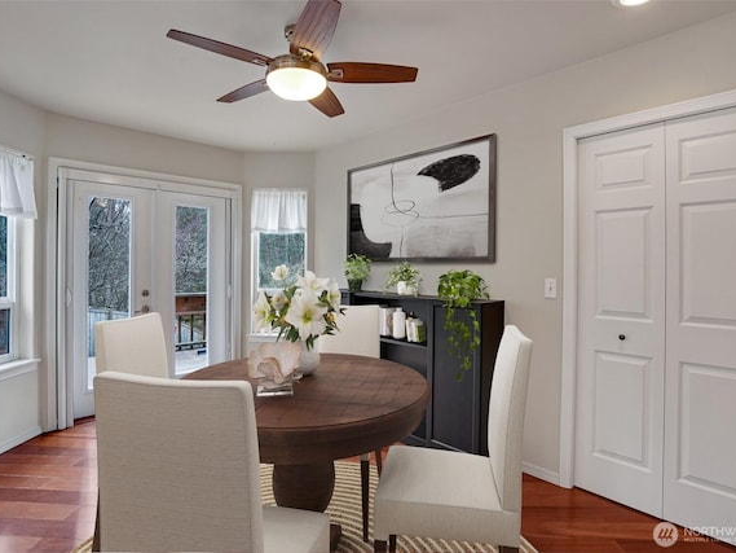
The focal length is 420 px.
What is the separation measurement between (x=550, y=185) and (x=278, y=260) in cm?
275

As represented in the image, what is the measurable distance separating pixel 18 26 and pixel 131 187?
5.58 feet

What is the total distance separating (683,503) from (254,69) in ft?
10.9

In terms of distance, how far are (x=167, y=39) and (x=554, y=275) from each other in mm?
2542

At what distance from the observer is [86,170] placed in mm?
3372

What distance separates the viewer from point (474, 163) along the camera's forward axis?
295 centimetres

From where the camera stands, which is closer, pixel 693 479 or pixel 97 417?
pixel 97 417

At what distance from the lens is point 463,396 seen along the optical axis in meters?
2.72

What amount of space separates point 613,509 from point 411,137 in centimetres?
280

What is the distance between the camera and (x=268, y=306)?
175 centimetres

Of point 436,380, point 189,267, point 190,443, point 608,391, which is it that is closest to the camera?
point 190,443

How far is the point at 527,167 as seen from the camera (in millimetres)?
2686

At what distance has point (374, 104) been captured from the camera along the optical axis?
3019 millimetres

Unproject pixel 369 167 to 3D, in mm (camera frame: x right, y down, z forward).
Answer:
(8, -968, 3699)

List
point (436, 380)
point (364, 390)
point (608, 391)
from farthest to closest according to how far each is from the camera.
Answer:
point (436, 380), point (608, 391), point (364, 390)

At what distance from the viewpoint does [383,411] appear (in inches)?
54.2

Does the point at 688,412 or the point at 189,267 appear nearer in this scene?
the point at 688,412

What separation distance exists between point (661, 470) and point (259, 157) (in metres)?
4.08

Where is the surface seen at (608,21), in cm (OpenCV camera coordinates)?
(115, -122, 202)

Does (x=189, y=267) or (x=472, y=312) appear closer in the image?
(x=472, y=312)

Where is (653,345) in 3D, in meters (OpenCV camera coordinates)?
(1.51, 0.36, 2.23)

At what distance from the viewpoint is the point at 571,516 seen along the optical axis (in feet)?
7.26

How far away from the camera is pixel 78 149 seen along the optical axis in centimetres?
334
